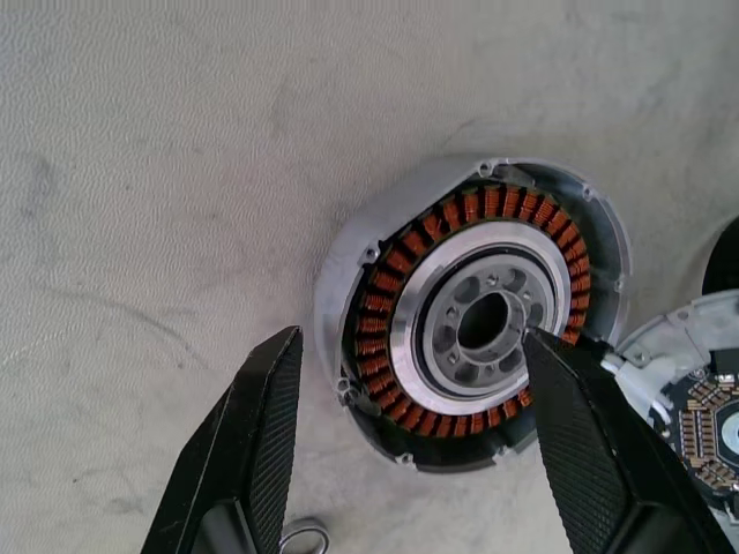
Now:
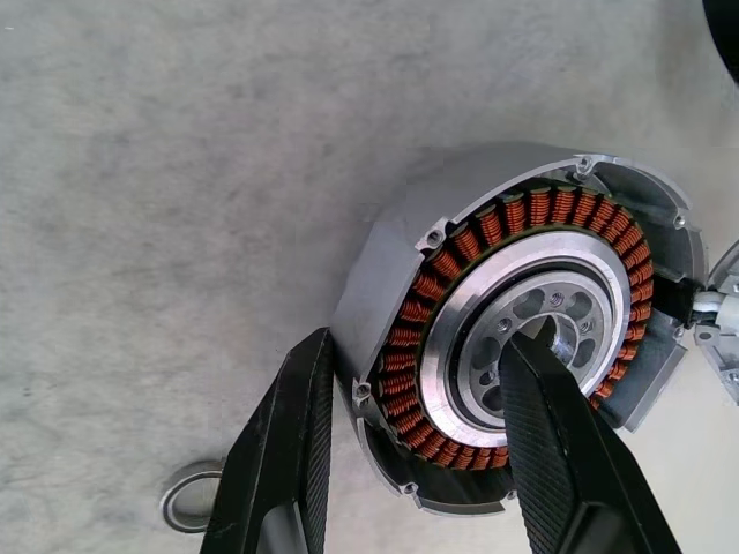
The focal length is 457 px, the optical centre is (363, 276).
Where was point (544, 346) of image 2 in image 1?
on the gripper
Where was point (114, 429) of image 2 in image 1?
hidden
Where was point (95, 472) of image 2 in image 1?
hidden
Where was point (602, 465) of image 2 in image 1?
on the gripper
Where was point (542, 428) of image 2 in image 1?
on the gripper
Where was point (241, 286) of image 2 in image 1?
hidden
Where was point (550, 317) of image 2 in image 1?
on the gripper
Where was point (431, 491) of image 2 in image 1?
on the gripper
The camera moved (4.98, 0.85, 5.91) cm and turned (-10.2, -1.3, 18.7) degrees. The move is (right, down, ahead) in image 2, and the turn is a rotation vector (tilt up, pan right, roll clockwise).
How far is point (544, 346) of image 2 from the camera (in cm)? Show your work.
In image 1: it moves with the camera, so can't triangulate
Depth: about 8.8 cm
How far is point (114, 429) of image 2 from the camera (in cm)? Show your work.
In image 1: hidden, so can't triangulate
Depth: about 10.4 cm
